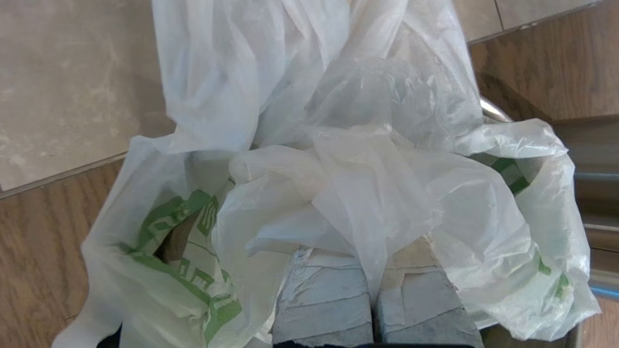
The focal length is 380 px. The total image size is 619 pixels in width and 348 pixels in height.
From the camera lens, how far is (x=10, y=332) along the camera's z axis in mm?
350

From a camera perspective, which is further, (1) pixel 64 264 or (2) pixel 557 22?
(2) pixel 557 22

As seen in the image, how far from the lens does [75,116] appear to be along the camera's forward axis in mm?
368

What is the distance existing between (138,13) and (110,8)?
0.080ft

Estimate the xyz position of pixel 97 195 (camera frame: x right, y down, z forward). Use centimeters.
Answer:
(-20.4, 2.1, 37.2)

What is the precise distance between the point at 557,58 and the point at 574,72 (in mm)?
37

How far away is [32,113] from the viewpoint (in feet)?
1.175

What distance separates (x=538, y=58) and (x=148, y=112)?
511 mm

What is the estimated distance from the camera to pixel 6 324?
1.145 ft

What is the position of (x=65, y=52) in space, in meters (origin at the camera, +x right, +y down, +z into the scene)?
(-0.229, -0.115, 0.367)

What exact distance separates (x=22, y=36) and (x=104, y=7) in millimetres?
76

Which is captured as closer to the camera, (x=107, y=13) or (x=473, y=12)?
(x=107, y=13)

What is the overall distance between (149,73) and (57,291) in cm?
22.6

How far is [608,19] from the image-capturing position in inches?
22.07

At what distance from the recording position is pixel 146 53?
38.6cm

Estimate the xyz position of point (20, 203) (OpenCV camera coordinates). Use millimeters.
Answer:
(-265, 27, 354)

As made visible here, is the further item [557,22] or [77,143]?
[557,22]

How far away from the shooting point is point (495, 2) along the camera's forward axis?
0.504 meters

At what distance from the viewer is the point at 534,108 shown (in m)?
0.523

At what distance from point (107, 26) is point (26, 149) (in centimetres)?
13.9

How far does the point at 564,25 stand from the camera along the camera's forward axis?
0.538 m
